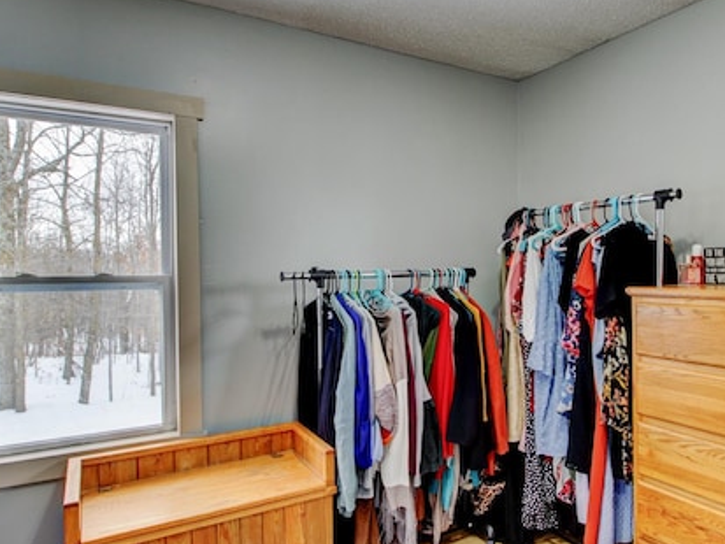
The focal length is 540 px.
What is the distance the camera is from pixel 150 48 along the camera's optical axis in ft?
7.91

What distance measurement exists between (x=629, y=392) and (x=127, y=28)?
8.26 ft

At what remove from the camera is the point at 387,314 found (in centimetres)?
237

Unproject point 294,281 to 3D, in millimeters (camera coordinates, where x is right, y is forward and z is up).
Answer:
(-319, 2655, -48)

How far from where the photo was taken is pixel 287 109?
2665mm

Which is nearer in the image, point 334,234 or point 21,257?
point 21,257

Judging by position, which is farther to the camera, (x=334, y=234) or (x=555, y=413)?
(x=334, y=234)

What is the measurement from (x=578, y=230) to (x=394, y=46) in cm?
139

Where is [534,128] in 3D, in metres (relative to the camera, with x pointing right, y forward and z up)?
(1.04, 3.18, 0.86)

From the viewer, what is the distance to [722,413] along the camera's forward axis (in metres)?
1.65

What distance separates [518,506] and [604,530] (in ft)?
1.80

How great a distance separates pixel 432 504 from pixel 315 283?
1.21 m

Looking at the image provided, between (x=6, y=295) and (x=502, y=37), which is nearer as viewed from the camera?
(x=6, y=295)

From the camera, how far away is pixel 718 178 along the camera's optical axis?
2.18m

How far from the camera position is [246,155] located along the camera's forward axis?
258cm

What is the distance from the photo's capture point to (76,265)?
2.35 metres

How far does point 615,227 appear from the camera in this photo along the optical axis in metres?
2.17

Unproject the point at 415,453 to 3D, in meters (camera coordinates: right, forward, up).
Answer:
(0.23, 2.32, -0.79)

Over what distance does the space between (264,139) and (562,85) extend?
1.69m

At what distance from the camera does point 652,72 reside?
97.3 inches

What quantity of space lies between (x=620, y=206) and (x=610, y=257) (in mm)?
530
